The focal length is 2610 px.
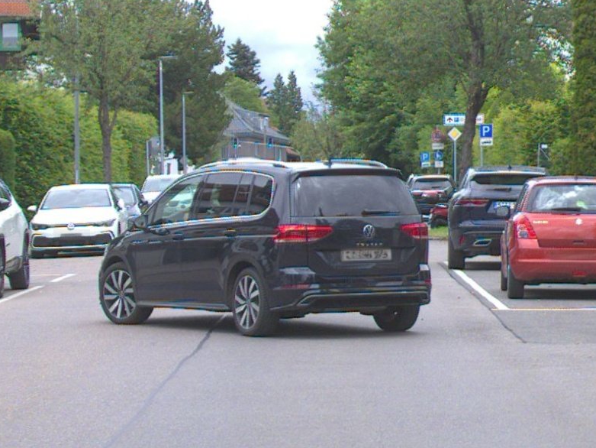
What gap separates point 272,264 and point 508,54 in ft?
132

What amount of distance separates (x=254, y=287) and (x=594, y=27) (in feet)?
135

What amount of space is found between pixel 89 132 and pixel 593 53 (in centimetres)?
1997

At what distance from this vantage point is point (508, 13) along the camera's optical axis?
62.2 m

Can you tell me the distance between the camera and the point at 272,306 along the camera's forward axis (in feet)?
80.7

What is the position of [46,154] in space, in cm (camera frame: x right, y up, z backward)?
(-720, 197, -7533)

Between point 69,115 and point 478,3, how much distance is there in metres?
18.8

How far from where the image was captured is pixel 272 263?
24.6 m

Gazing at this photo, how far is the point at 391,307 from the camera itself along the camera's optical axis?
24.2m

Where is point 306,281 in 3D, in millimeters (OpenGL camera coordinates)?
(81, -531, -24141)

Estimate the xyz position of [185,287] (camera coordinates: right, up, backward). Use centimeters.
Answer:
(-111, -63, -2597)

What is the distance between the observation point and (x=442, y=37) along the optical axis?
204 ft

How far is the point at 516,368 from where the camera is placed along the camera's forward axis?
2051 cm

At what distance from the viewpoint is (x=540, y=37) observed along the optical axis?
203ft

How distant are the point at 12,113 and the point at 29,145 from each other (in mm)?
8752

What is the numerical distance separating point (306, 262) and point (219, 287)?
2007 mm

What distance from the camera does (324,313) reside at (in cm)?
2438

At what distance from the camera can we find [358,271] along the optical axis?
944 inches
